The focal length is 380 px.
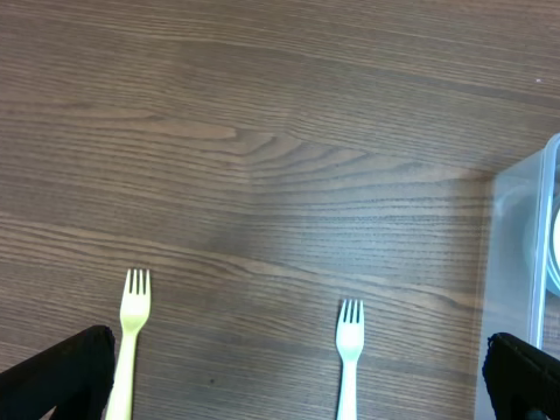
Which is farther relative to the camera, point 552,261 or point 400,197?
point 400,197

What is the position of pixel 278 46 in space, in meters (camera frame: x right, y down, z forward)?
(-0.001, -0.168, 0.388)

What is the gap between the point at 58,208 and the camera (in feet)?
1.213

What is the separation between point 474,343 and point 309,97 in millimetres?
286

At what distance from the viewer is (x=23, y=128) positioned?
0.381 m

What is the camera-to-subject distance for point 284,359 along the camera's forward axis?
347mm

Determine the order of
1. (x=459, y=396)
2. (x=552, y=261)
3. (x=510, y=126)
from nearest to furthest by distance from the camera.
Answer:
1. (x=552, y=261)
2. (x=459, y=396)
3. (x=510, y=126)

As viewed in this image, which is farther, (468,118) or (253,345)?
(468,118)

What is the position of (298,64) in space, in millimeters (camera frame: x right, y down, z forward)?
(19, -148, 385)

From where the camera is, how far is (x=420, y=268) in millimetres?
355

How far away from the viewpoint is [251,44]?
0.389 meters

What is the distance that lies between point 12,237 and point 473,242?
43.8cm

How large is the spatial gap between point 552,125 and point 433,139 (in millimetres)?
128

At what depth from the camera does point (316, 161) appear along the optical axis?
0.371 m

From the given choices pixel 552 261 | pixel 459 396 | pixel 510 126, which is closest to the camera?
pixel 552 261

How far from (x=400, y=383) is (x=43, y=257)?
0.351 meters

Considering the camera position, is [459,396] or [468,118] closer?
[459,396]

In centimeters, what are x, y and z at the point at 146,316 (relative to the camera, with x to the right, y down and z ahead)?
(-12.1, 9.7, 35.1)

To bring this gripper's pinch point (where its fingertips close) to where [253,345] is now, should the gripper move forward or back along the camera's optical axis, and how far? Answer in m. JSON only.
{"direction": "forward", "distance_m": 0.254}

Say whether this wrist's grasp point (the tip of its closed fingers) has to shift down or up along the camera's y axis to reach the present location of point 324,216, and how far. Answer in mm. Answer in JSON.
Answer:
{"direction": "up", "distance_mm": 28}

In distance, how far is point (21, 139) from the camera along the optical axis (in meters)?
0.380

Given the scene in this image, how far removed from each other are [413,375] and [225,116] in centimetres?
30.5

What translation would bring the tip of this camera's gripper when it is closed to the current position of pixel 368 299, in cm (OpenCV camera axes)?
(7.9, 5.0, 25.7)

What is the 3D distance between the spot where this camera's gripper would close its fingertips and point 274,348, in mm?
270

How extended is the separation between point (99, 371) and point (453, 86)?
1.308 feet

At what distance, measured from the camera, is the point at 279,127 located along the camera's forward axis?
1.234ft

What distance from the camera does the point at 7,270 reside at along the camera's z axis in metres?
0.363
